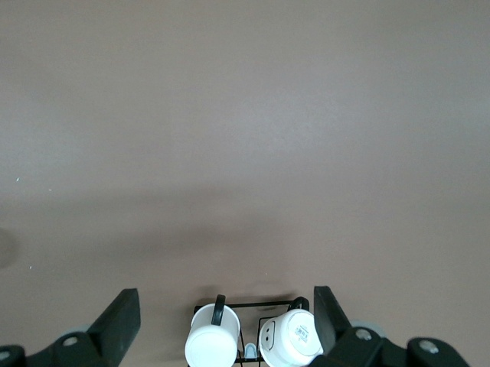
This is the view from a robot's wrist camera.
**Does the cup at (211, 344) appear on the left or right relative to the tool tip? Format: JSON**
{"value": "left"}

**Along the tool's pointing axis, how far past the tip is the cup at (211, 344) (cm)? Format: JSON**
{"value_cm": 28.7}

